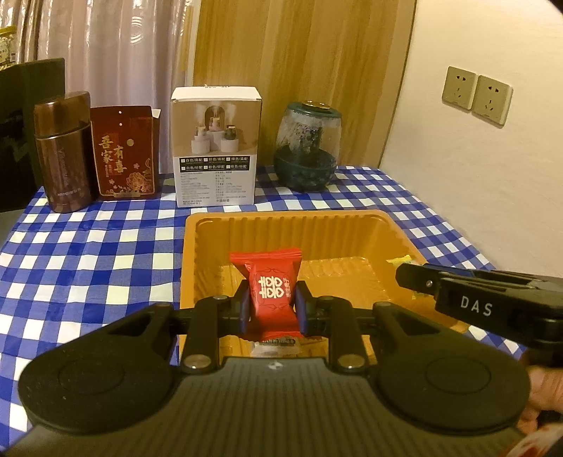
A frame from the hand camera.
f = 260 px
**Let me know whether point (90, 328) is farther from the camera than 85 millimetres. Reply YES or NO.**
YES

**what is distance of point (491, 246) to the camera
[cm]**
38.9

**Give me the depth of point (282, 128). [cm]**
46.7

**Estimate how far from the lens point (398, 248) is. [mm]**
310

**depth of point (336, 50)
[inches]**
18.8

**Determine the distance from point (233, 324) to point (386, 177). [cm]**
64.6

